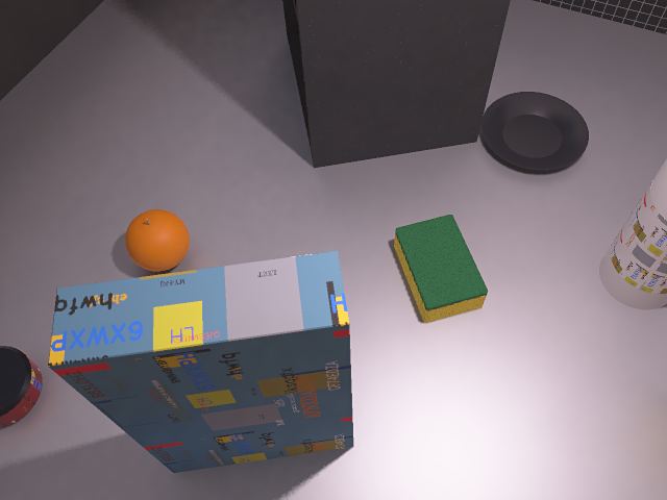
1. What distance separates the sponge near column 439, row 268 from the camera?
About 27.9 inches
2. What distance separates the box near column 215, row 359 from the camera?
About 16.0 inches
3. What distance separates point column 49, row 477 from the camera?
About 25.2 inches
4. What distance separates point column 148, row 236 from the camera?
About 28.1 inches
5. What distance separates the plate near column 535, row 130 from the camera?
About 33.8 inches
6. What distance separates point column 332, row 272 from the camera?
About 16.1 inches
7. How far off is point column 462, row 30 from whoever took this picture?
About 27.1 inches
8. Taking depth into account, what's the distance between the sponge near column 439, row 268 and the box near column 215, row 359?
About 14.4 inches
